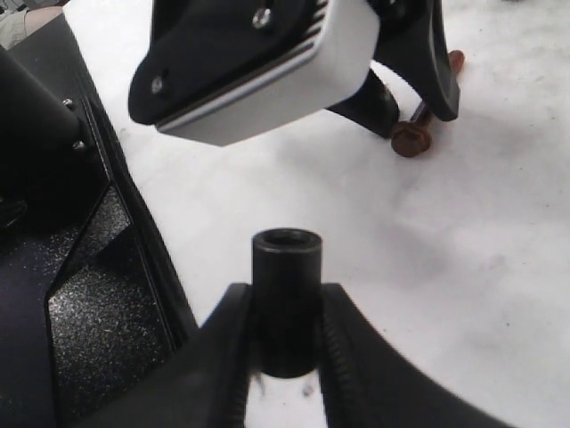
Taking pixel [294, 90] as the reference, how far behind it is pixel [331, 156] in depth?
about 138 mm
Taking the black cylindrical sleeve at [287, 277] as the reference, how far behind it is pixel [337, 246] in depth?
about 108 mm
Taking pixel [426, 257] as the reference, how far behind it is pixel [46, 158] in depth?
about 134 mm
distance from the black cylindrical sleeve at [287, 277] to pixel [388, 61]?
about 115 mm
